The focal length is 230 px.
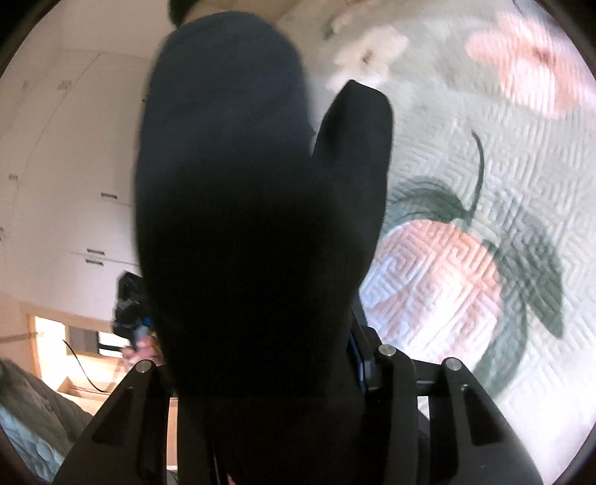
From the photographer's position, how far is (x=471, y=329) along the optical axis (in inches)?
5.28

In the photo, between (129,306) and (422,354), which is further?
(129,306)

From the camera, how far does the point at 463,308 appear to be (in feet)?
0.47

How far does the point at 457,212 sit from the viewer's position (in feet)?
0.53

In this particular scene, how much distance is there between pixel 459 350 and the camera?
13.8cm

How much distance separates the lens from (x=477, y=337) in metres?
0.13

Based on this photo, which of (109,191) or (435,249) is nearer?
(435,249)

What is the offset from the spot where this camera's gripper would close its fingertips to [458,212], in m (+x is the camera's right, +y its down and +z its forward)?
(0.138, -0.069, 0.031)

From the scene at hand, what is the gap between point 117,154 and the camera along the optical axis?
3.497ft

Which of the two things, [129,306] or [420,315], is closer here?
[420,315]

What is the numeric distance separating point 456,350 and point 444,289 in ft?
0.18

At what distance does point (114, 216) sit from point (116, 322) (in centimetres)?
130.0

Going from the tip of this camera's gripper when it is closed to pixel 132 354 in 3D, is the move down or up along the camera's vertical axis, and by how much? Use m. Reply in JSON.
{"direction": "down", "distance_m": 0.145}

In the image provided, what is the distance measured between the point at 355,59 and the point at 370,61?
52 millimetres

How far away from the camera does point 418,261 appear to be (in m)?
0.19

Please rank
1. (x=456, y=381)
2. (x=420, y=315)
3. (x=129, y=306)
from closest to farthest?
1. (x=456, y=381)
2. (x=420, y=315)
3. (x=129, y=306)

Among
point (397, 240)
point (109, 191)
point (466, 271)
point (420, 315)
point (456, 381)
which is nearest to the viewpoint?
point (456, 381)

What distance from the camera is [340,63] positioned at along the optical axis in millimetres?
340

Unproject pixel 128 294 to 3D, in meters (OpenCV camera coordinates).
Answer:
(-0.304, 0.082, 0.324)

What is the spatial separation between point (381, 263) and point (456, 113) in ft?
0.60

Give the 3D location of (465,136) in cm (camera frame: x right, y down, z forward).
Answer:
(15.9, -10.6, 15.3)

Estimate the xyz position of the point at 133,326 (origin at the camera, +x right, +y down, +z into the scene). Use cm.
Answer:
(-27.4, 12.9, 29.5)

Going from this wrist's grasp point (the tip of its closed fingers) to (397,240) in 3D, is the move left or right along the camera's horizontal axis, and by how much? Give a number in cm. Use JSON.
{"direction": "right", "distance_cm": 9.8}

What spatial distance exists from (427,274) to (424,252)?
20 mm

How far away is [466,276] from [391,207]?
0.347ft

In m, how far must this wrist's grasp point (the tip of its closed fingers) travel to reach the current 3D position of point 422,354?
0.13

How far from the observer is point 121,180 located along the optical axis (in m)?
1.12
